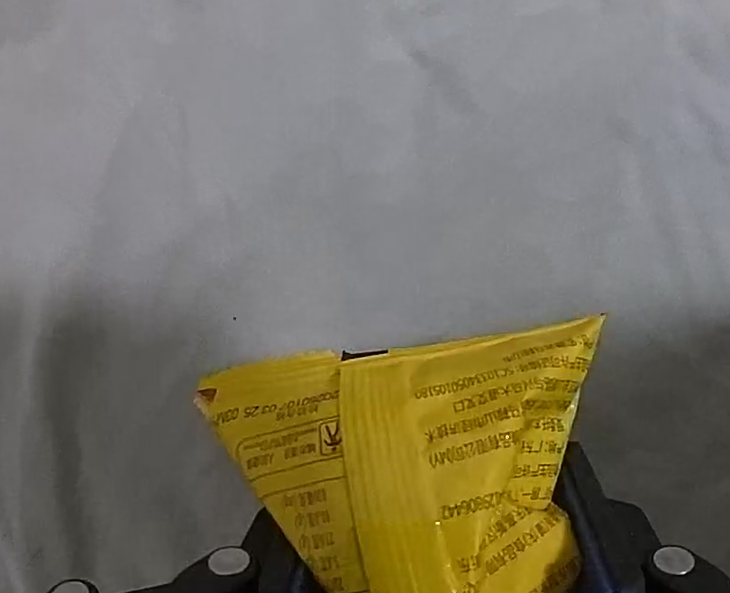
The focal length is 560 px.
Q1. I need to know if point (95, 75) is closer than 0.08 m to the camera. Answer in JSON.
A1. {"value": false}

Q2. Let me check the distance from point (236, 339) to point (359, 316). Measure in metres. Answer in JSON.
A2. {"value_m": 0.043}

Q3. distance camera point (442, 557)
Measure in metres. Answer in JSON.
A3. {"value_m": 0.074}

Q4. How far off is point (234, 71) from point (70, 185) (metres)? Answer in JSON.
A4. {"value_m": 0.078}

Q5. For this image, determine the depth of point (359, 316). Measure in metres. Answer in JSON.
A5. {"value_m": 0.185}

Q6. Where along the depth axis is point (234, 71), counting from the camera (metres)? Answer in JSON.
A6. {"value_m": 0.195}

